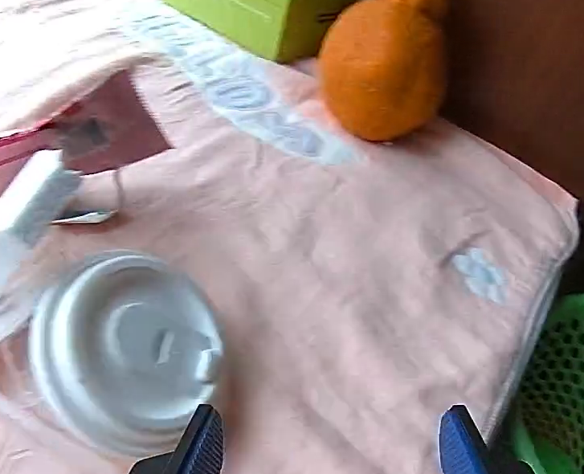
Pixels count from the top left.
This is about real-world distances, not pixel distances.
Query: Estimate the distance that separates the spot at <63, 174> and the spot at <282, 11>.
Result: about 30.0 centimeters
Query: Estimate the distance that separates the lidded cup located at <124, 345> and the spot at <532, 416>.
Result: about 51.4 centimeters
Query: Estimate the distance that separates the spot at <91, 115> and the spot at <121, 63>.
Result: about 19.6 centimeters
Query: Estimate the distance that separates the spot at <545, 139> and the spot at <81, 55>.
Result: about 43.6 centimeters
Query: From this vantage point, how far off is the lidded cup located at <124, 345>?
Result: about 18.5 centimeters
Query: I want to know how far the spot at <63, 174> is from the camera.
Result: about 20.1 centimeters
Query: I'd like the distance from the camera to the spot at <121, 63>.
Result: about 40.8 centimeters
